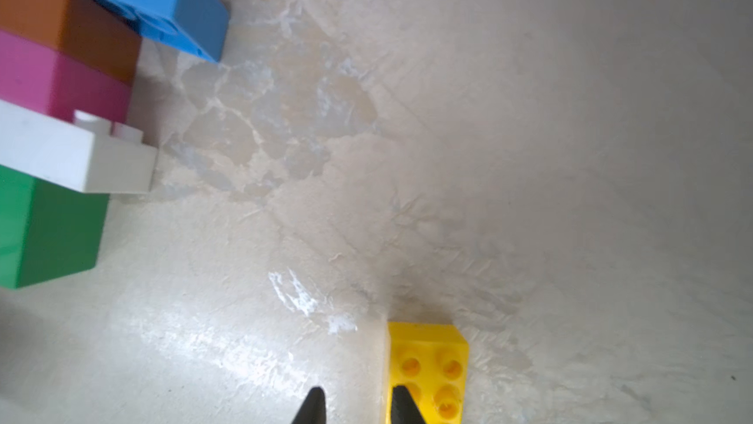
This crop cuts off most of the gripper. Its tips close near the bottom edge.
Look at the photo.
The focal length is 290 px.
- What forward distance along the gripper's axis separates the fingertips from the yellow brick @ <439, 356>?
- In the pointing direction, the distance still to close between the jaws and the yellow brick @ <439, 356> is 24 mm.
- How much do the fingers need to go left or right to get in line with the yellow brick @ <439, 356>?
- Measured sideways from the fingers, the position of the yellow brick @ <439, 356> is 32 mm to the right.
